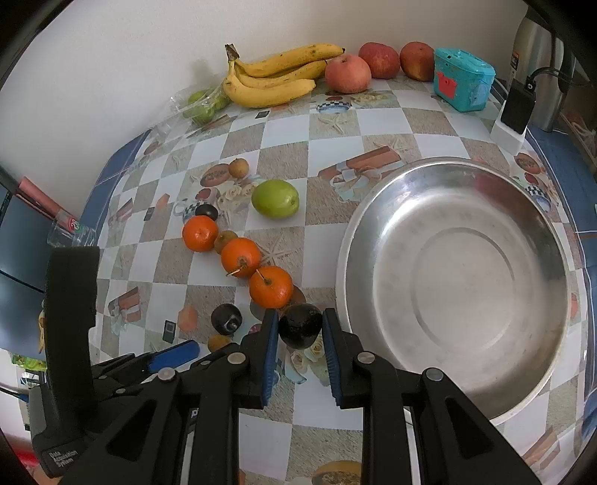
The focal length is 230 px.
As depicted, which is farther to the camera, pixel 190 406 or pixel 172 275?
pixel 172 275

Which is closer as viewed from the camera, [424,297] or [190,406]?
[190,406]

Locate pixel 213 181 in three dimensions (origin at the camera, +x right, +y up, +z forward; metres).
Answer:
(-0.115, 0.104, 0.289)

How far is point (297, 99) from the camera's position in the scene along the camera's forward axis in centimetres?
31.8

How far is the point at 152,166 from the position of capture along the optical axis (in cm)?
36.0

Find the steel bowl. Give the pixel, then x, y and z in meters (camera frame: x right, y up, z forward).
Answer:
(349, 239), at (0.039, 0.013, 0.170)

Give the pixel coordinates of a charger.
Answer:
(515,112)

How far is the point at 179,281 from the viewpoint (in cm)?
24.3

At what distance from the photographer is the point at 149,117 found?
454 mm

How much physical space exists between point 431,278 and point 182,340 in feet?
0.826

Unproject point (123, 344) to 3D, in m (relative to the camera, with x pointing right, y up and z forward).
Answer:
(-0.247, -0.124, 0.238)

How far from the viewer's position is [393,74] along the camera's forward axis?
0.273m

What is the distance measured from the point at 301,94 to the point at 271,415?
0.416m

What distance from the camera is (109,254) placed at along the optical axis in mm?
318

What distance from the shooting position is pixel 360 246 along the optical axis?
17.6cm

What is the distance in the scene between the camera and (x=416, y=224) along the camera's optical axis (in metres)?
0.189

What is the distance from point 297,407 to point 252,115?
1.333 ft

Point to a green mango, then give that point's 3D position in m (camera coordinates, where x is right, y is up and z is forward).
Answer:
(275,199), at (-0.020, 0.053, 0.204)

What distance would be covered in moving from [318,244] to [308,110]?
0.217 meters

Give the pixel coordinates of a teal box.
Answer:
(463, 80)

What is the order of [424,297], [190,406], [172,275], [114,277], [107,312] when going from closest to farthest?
[190,406], [424,297], [172,275], [107,312], [114,277]
